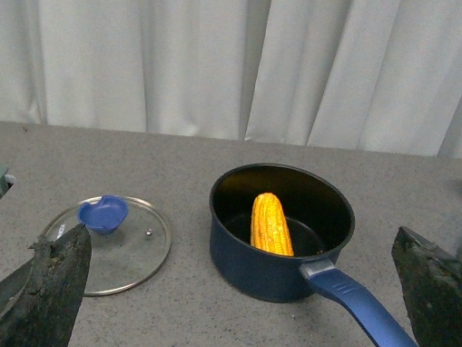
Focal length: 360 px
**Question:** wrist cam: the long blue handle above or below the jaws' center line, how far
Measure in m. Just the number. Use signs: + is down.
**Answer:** 0.194

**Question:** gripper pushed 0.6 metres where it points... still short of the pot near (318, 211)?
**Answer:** no

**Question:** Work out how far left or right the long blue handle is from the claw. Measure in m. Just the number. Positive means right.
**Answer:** 0.107

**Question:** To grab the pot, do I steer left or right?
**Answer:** right

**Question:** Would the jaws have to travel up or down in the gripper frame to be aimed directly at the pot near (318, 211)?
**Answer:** down

